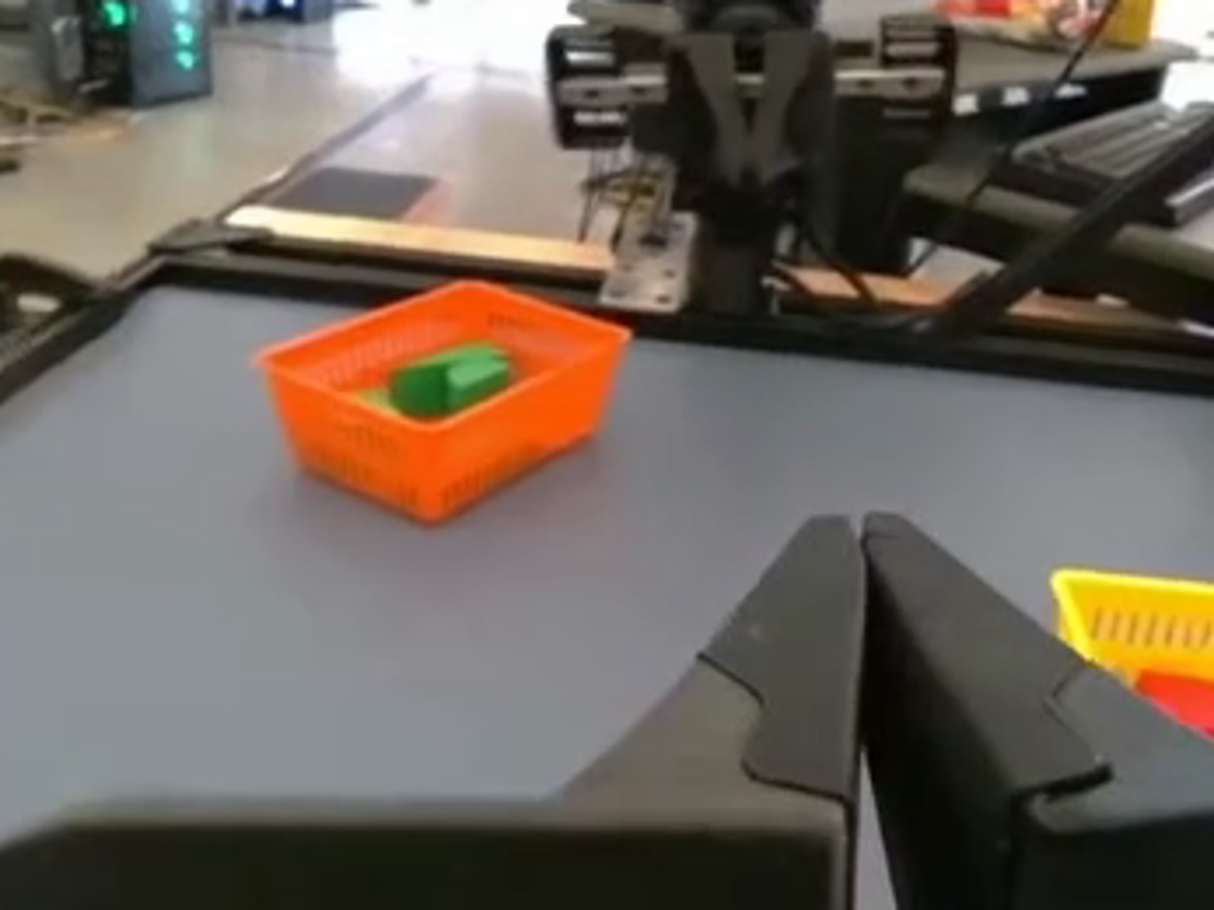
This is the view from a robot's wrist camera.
### Before I do anything, I need to know how wide the orange basket seen at (418, 463) is. Tell me briefly.
Approximately 17.3 cm.

